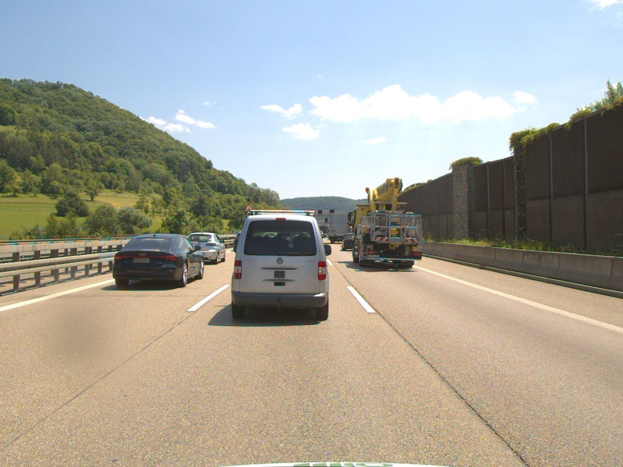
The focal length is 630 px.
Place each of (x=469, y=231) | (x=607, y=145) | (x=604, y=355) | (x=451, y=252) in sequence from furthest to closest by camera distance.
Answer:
(x=469, y=231) → (x=451, y=252) → (x=607, y=145) → (x=604, y=355)

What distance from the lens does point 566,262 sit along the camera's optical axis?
20294 mm

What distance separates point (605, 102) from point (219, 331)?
19.2 metres

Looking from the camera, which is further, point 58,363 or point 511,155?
point 511,155

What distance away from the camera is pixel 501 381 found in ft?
21.4

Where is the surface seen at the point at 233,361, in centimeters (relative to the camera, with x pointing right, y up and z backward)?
(-93, -145, -750)

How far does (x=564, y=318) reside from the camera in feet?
37.9

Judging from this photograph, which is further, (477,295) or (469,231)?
(469,231)

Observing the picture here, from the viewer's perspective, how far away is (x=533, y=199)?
94.2 feet

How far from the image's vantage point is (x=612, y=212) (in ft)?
70.3

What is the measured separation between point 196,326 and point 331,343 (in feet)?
8.36

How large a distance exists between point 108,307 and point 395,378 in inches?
304

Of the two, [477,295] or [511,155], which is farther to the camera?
[511,155]

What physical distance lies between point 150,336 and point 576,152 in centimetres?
2004

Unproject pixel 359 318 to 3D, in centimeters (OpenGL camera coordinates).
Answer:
(86, -146, -1131)

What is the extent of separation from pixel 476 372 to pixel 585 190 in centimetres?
1889

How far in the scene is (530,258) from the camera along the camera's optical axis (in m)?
23.5

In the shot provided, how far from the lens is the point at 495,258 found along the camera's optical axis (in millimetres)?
27704

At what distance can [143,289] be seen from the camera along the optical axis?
1669cm

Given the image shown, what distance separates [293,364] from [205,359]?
1079 millimetres

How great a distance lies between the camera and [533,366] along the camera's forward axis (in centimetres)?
738

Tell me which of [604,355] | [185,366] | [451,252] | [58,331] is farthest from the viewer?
[451,252]

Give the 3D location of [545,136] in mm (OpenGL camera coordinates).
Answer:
(10134, 3992, -27268)
